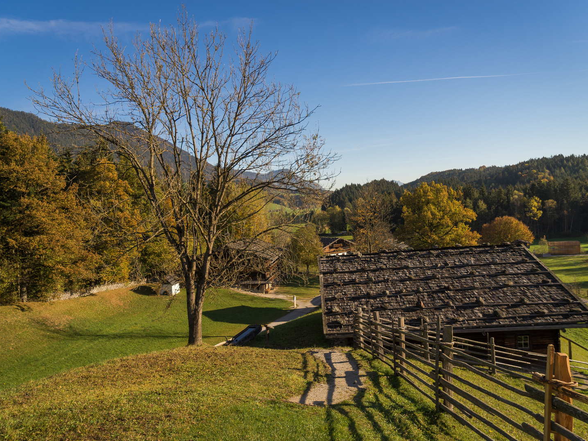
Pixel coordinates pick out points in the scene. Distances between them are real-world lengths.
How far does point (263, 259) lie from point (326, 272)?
4.21 metres

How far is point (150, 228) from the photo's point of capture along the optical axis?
1185 cm

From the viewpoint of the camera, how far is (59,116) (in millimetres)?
11676

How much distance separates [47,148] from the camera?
2912 cm

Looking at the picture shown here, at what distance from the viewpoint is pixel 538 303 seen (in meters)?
14.0

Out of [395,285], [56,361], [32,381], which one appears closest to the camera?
[32,381]

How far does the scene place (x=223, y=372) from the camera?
9.45 m

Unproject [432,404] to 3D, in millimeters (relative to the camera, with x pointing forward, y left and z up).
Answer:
(7695, -3254, -4303)

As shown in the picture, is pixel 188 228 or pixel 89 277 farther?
pixel 89 277

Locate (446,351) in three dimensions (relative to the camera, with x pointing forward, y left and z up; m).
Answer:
(7.45, -3.47, -2.97)

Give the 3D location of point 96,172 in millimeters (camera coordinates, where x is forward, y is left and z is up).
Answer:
(30062, 17802, 4316)

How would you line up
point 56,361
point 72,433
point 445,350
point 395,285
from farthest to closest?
1. point 56,361
2. point 395,285
3. point 445,350
4. point 72,433

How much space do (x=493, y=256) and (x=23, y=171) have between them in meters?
32.9

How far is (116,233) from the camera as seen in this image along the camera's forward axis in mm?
12046

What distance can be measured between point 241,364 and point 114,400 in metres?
4.19

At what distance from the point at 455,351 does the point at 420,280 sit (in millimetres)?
9238

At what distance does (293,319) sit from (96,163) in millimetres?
20791

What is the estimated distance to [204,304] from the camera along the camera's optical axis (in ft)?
110

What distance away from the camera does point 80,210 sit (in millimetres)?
23028

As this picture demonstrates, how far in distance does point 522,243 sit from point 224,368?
57.4ft

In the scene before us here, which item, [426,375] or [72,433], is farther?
[426,375]

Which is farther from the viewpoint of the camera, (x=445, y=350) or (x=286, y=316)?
(x=286, y=316)

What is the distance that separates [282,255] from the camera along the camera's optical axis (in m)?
13.7
